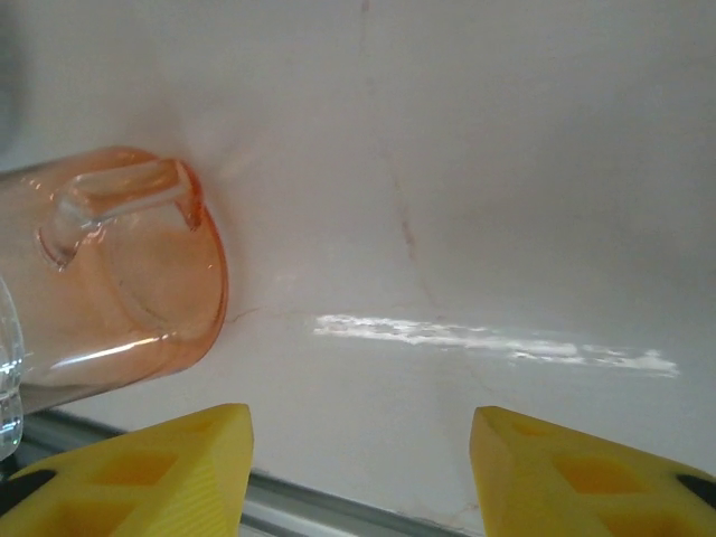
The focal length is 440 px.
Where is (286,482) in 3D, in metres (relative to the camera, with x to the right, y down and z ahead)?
(-0.033, 0.103, 0.210)

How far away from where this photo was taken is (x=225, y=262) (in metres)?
0.19

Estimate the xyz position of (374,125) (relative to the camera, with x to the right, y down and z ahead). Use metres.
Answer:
(0.006, -0.048, 0.149)

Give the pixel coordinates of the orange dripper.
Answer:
(112, 280)

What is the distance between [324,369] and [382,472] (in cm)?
4.9

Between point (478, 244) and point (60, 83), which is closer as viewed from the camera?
point (478, 244)

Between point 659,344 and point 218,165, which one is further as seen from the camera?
point 218,165

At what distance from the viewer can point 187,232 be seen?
190 mm

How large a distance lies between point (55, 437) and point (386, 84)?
1.062 ft

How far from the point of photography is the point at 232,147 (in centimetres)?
17.7

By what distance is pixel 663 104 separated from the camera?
113 millimetres

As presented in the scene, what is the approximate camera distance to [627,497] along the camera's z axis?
0.06m

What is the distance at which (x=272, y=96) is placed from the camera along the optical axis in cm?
16.3

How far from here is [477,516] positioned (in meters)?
0.17

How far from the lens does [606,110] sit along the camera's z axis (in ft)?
0.39

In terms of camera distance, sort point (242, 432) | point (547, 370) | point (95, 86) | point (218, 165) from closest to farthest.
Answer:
point (242, 432) < point (547, 370) < point (218, 165) < point (95, 86)

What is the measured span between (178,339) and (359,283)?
96mm

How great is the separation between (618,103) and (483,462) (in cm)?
9.9
